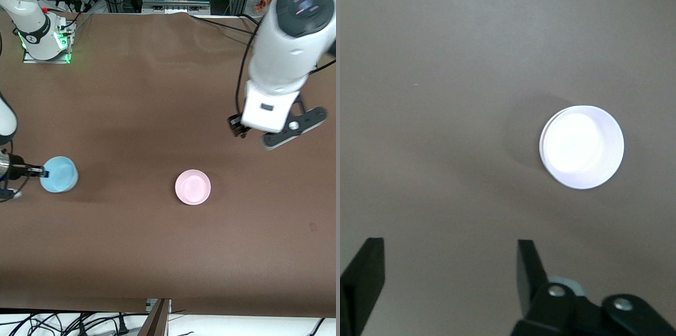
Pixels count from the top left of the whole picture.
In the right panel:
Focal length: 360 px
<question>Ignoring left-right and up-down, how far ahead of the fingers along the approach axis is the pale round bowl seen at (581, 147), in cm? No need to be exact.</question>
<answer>around 39cm</answer>
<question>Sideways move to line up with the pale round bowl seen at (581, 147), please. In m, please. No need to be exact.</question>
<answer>right: 0.18m</answer>
